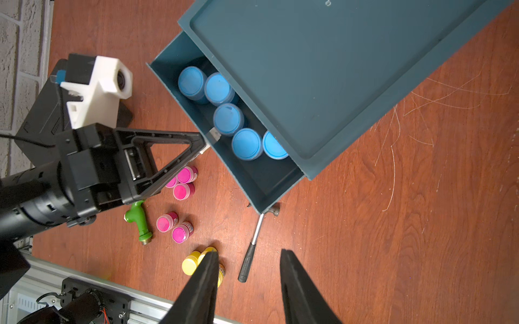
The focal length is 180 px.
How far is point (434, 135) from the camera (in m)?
0.319
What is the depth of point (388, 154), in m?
0.333
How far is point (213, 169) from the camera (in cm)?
39.7
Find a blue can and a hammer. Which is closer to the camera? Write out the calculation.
Blue can: pixel (192, 78), depth ≈ 21.8 cm
Hammer: pixel (249, 251), depth ≈ 37.6 cm
Comparison: 21.8 < 37.6
Closer: blue can
